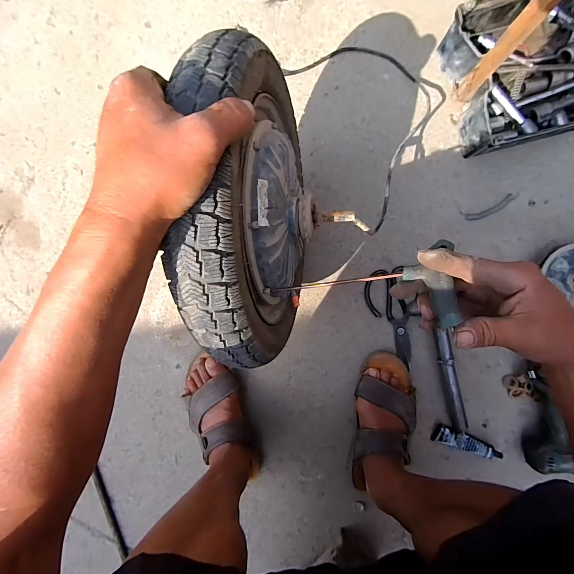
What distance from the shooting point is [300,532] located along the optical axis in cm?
57.4

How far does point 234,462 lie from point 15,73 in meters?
0.77

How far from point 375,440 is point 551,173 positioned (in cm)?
54.9

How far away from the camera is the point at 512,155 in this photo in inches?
20.96

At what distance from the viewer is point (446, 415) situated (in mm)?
552

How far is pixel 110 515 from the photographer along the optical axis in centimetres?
57.1

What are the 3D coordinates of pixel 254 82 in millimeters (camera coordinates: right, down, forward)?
(-28, -175, 259)

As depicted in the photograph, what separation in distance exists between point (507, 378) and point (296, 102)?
0.62 meters

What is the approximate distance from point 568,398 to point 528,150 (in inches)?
17.81

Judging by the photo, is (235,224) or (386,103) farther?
(386,103)

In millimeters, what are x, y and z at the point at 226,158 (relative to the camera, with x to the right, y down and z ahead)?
(-42, -90, 211)

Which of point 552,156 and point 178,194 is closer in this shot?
point 178,194

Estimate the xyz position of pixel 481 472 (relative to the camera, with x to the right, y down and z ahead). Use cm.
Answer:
(35.1, 33.5, 54.6)

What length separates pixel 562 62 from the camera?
1.598 feet

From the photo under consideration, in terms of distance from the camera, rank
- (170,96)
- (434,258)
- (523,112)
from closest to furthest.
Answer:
(170,96), (434,258), (523,112)

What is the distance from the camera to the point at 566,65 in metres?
0.49

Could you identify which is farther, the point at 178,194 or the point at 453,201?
the point at 453,201

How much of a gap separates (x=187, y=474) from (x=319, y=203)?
568mm

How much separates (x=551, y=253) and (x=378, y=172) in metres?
0.32

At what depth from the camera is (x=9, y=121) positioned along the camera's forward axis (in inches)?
21.48

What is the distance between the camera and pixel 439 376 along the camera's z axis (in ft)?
1.81

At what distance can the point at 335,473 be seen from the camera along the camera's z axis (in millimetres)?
569

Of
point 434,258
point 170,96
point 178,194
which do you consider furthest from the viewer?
point 434,258
